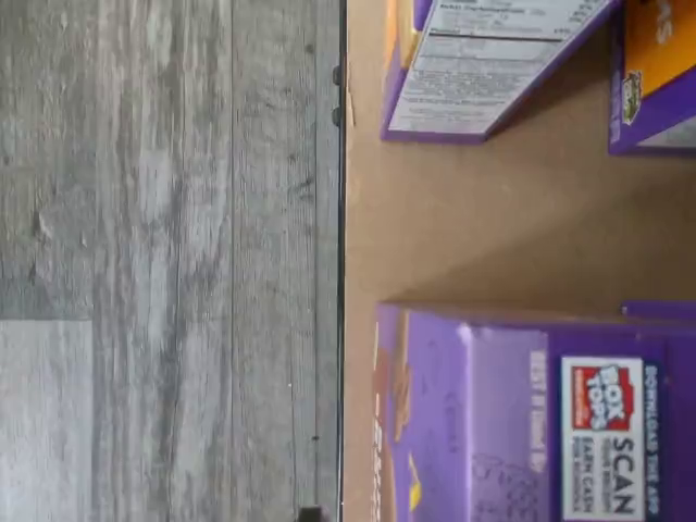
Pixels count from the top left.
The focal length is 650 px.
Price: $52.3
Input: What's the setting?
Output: It looks like a brown surface, perhaps a shelf or cardboard, beside a grey wood-look floor.
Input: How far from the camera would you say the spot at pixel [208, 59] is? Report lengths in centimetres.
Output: Roughly 37.1 cm.
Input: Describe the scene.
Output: The view looks down on several purple boxes, which appear to be packaged food, on a flat brown surface at the right. One box has a label about scanning receipts for Box Tops, and another shows a nutrition panel. Grey wood-look planks fill the left side.
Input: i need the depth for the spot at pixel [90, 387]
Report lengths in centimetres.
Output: Roughly 36.4 cm.
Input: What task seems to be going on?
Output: Possibly picking or arranging packaged boxes
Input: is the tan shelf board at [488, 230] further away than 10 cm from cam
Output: Yes.
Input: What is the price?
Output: $52.3
